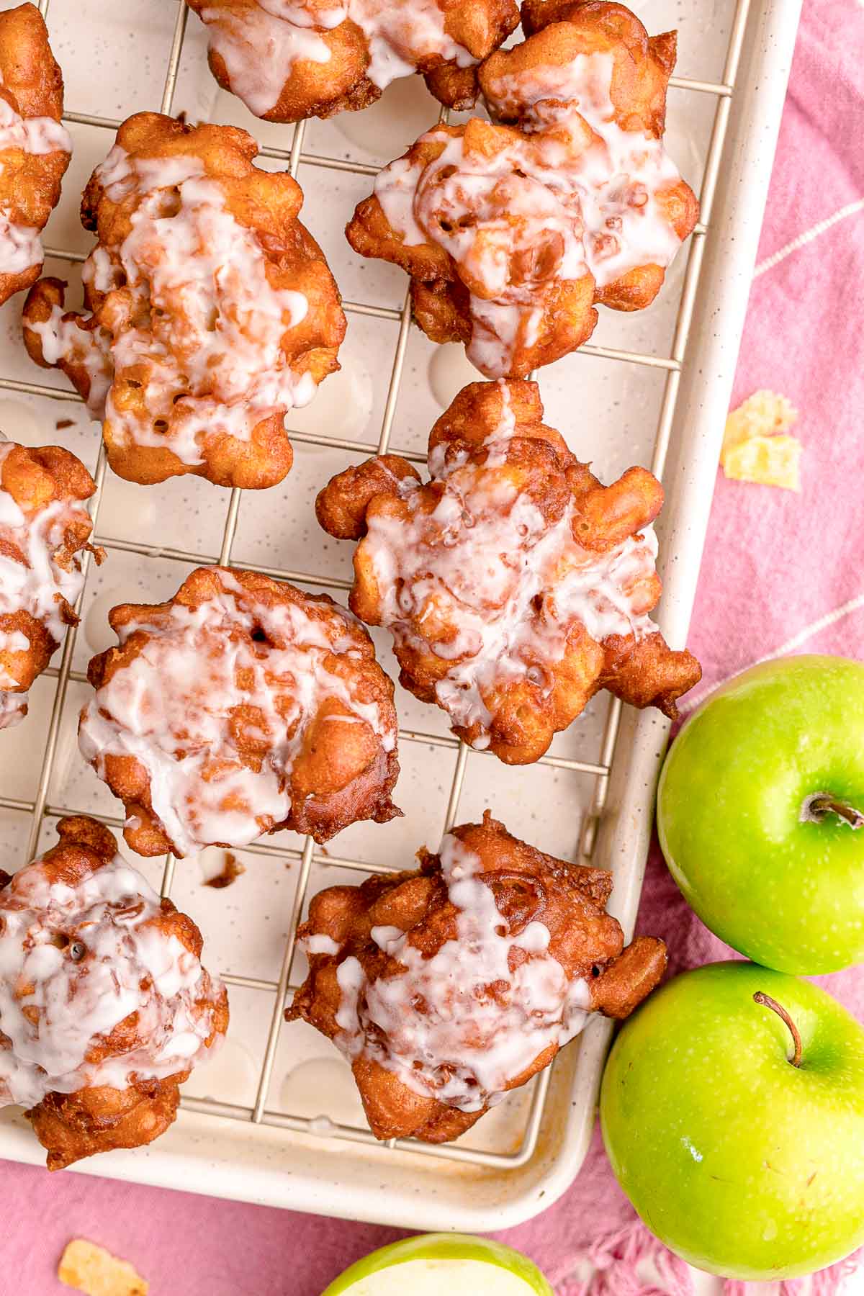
Is the apple fritter at x=508, y=574 more than 120 mm in width?
A) No
B) Yes
A
nearer the camera? the apple fritter at x=508, y=574 or the crumb on napkin at x=762, y=442
A) the apple fritter
B) the crumb on napkin
A
How broad is the crumb on napkin at x=762, y=442?
A) 187 mm
B) 88 mm
C) 20 mm
D) 41 mm
C
The crumb on napkin at x=762, y=442 to the apple fritter at x=508, y=574, how far?
A) 56 mm
B) 201 mm
C) 106 mm
C
